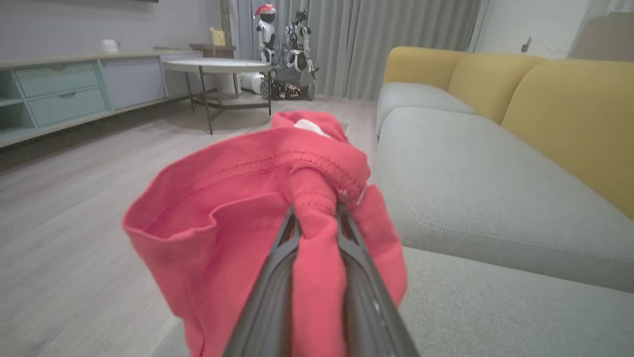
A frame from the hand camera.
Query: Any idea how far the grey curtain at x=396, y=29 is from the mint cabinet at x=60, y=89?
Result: My estimate is 3.34 m.
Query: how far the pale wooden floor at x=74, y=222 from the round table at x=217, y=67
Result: I get 1.24 m.
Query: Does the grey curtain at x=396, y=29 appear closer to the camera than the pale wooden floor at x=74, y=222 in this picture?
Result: no
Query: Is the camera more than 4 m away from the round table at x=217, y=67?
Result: no
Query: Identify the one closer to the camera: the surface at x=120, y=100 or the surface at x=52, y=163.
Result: Pretty sure it's the surface at x=52, y=163.
